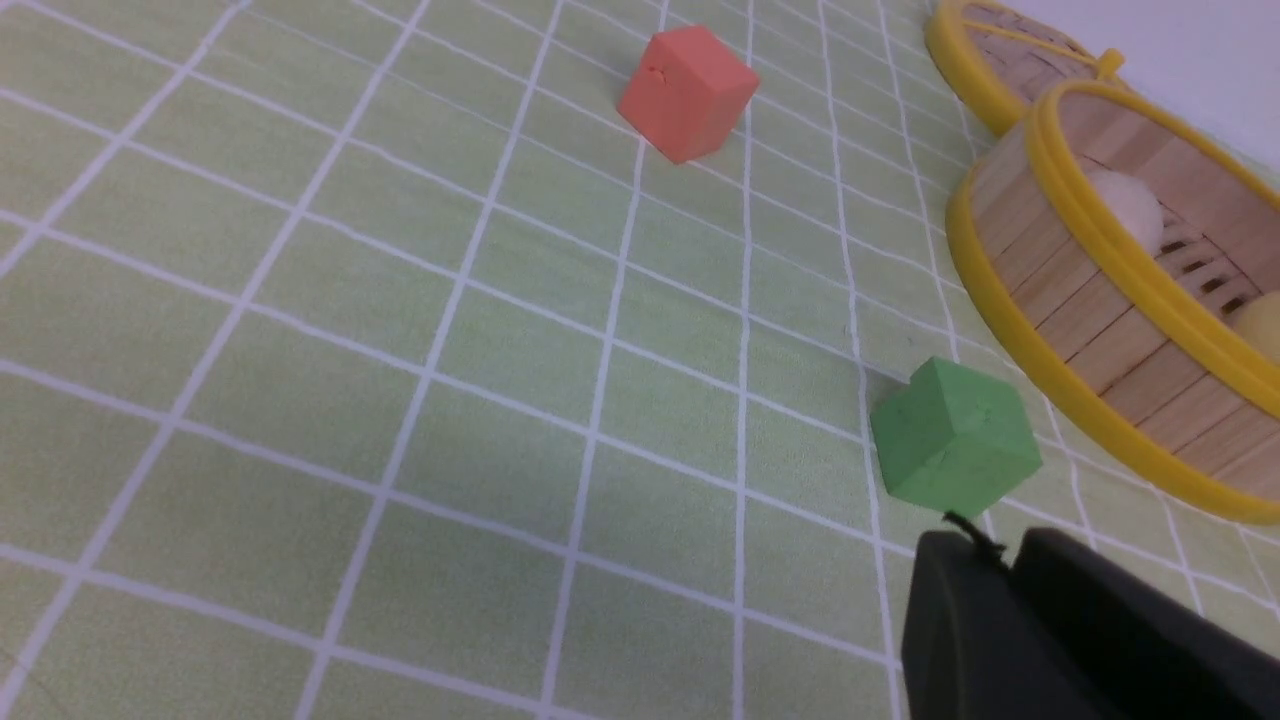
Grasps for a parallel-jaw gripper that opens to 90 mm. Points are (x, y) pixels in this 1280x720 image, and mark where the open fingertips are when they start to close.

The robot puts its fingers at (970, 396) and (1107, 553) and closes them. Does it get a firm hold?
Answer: No

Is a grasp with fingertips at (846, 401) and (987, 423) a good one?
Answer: Yes

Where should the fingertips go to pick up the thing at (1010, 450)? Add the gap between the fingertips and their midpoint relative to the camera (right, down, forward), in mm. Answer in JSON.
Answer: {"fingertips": [[864, 374], [999, 545]], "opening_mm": 70, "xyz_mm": [94, 28, 299]}

